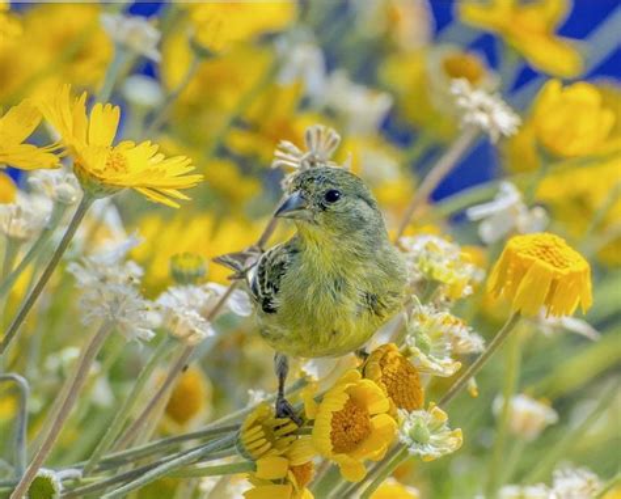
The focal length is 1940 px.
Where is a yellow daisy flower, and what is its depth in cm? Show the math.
Position in the image: (114, 159)
Edges: (41, 105), (188, 198)
Size in pixels = sqrt((188 - 41)^2 + (198 - 105)^2) = 174 px
Real size ≈ 5.0 cm
Distance from the camera = focal length * real size / size in pixels = 1940 * 5.0 / 174 = 55.7 cm
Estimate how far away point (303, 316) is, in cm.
59.2
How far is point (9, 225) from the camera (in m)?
0.630
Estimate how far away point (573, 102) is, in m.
0.757
